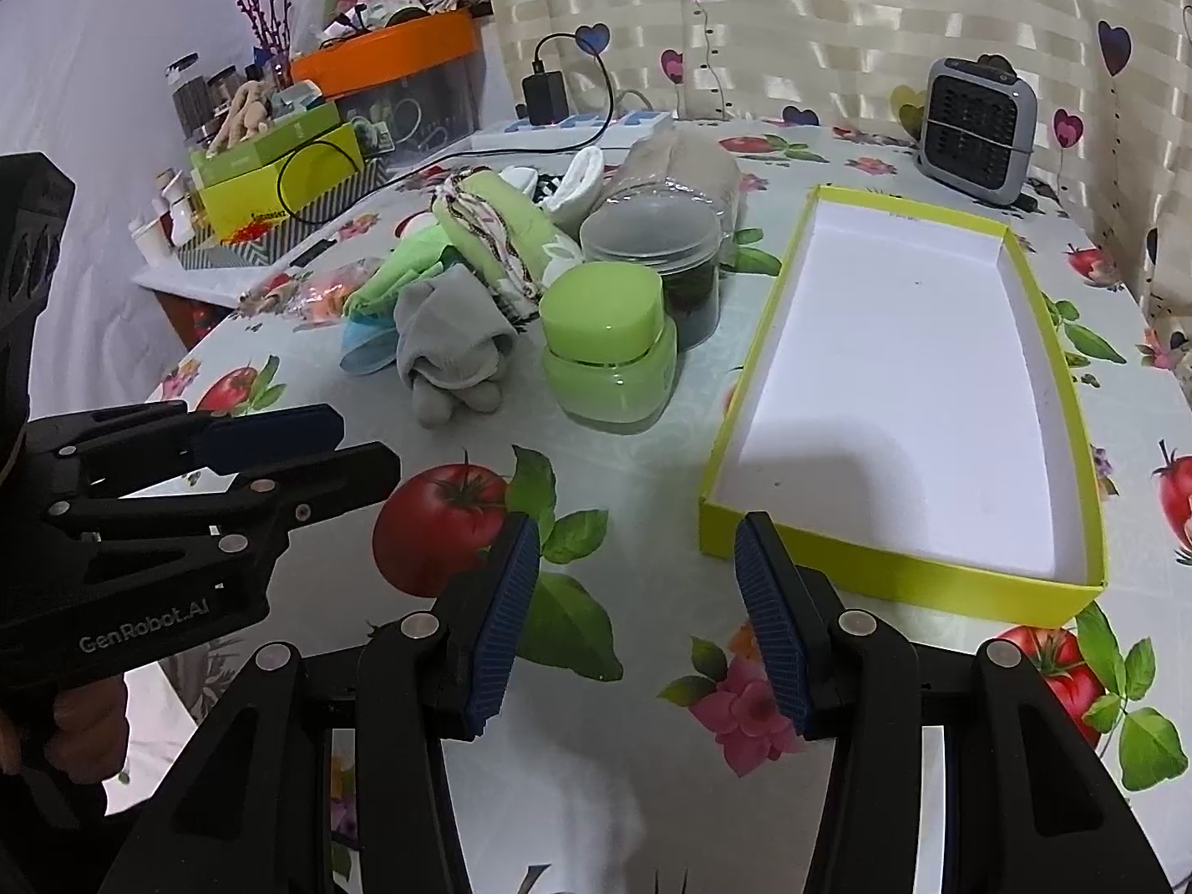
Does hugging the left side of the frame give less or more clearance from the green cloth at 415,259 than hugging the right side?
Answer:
less
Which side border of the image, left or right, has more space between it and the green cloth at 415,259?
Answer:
right
